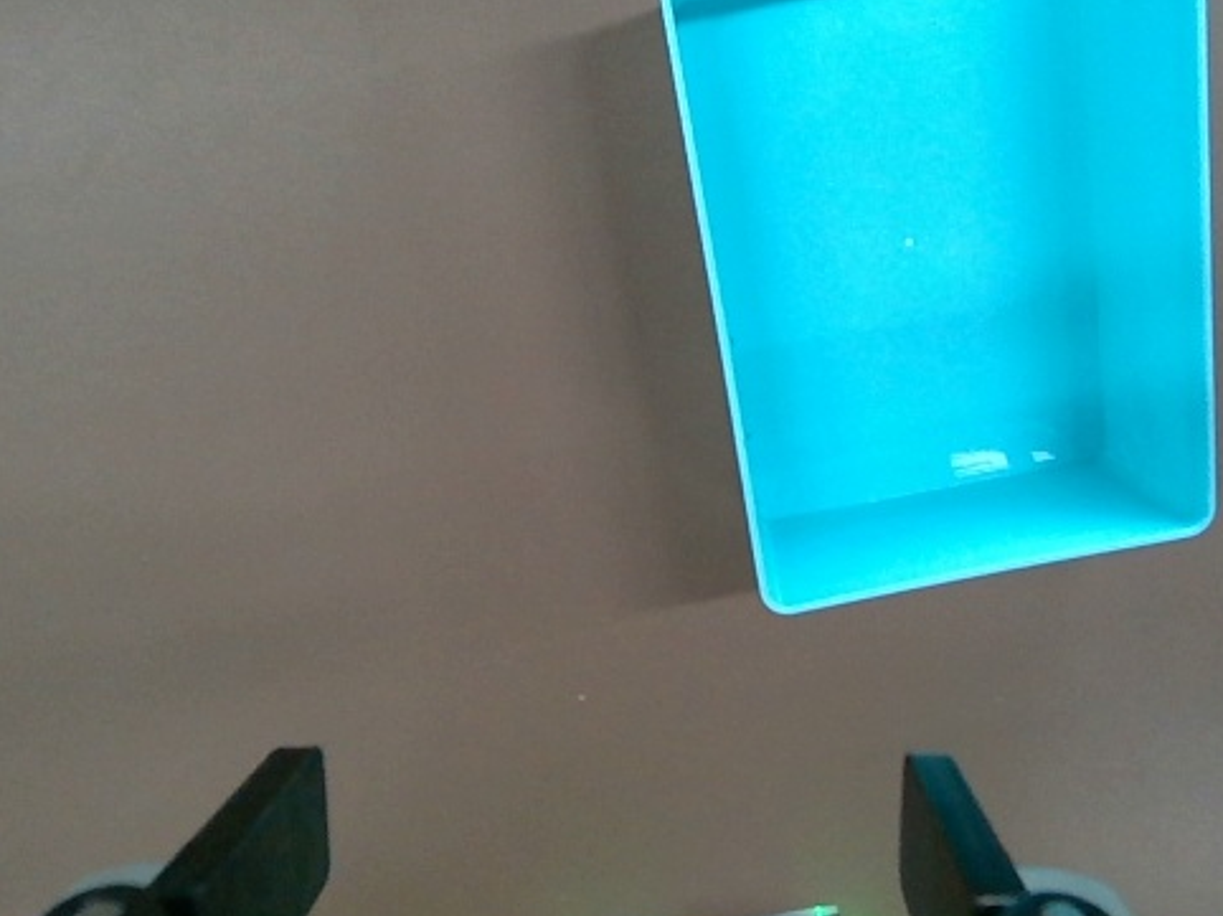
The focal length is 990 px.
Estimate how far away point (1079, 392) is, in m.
0.58
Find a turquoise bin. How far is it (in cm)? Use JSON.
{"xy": [945, 97], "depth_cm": 53.7}
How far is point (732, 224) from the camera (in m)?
0.55
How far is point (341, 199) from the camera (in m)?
0.53
